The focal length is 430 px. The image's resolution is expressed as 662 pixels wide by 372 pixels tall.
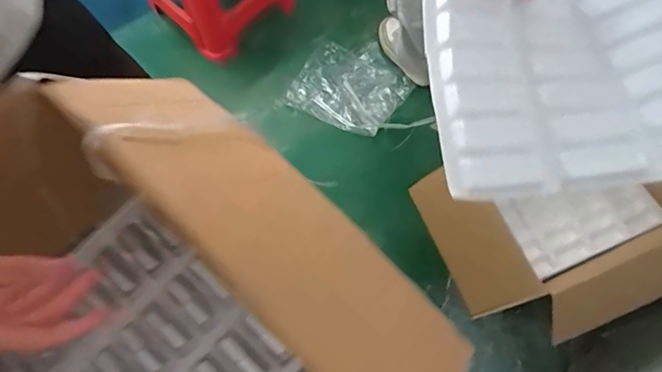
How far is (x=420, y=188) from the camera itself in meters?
1.030

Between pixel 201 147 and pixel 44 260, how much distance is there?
16.8 cm

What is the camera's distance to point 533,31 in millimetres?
524

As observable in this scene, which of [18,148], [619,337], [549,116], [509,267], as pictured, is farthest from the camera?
[619,337]

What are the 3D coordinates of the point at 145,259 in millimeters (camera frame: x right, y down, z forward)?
(-265, 105, 612)

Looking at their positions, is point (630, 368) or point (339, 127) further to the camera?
point (339, 127)

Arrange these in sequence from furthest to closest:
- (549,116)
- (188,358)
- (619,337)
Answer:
(619,337)
(188,358)
(549,116)

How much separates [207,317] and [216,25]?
102.1cm

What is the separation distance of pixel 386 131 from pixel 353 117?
112mm

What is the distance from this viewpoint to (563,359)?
1.073 meters

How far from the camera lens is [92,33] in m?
0.601

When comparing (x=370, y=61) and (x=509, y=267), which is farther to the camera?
(x=370, y=61)

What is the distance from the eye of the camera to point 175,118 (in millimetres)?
444

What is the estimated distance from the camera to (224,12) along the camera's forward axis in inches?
51.92

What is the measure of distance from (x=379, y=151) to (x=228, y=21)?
0.630 metres

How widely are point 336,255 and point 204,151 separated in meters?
0.169

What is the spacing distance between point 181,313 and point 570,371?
0.957m

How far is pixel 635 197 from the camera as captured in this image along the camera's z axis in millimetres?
1059

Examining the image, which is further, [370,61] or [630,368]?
[370,61]

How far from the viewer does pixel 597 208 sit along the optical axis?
1071mm

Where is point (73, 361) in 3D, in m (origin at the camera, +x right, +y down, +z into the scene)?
(-0.340, 0.232, 0.565)

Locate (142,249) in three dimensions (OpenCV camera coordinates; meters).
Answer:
(-0.271, 0.091, 0.614)

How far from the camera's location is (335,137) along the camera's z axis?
1340 mm
